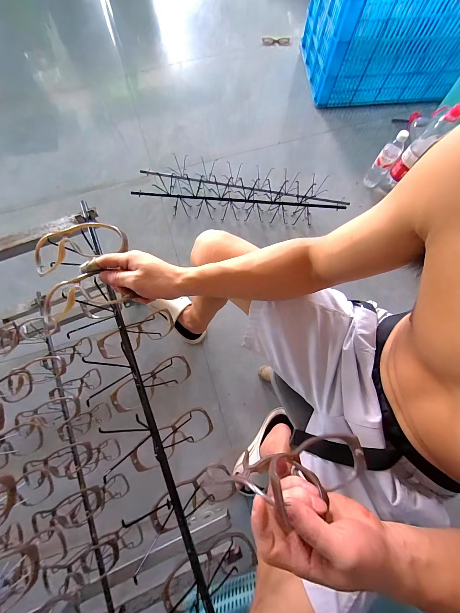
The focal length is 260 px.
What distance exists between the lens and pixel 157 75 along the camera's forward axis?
3.709 ft

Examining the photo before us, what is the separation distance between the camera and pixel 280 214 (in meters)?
0.937

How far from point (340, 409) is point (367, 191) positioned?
914 millimetres

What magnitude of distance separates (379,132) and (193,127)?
80.0 cm

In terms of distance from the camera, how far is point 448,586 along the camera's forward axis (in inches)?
9.12

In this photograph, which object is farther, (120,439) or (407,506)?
(120,439)

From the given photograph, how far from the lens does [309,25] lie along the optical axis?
1128mm

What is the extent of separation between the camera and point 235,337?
0.873 m

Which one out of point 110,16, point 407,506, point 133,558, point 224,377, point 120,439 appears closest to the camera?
point 407,506

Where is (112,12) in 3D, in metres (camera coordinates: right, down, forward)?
(-0.686, -1.710, 1.503)

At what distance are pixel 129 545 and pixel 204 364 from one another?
43.8cm

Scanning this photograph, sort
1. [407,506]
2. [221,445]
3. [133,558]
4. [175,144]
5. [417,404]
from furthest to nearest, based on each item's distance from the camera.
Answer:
[175,144]
[221,445]
[133,558]
[407,506]
[417,404]

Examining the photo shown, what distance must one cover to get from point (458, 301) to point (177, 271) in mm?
304

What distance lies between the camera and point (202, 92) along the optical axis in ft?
4.002

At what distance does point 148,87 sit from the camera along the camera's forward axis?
117.4cm

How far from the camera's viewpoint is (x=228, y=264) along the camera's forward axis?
15.01 inches

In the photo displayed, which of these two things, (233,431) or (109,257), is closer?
(109,257)

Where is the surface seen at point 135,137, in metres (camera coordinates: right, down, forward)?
(-0.341, -0.610, 0.931)

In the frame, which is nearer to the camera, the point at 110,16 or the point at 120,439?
the point at 120,439

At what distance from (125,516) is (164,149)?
1.142 metres

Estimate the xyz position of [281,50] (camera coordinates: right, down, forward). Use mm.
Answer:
(243, -1194, 1207)

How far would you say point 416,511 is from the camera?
35.7 cm

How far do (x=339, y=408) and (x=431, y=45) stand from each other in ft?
4.569
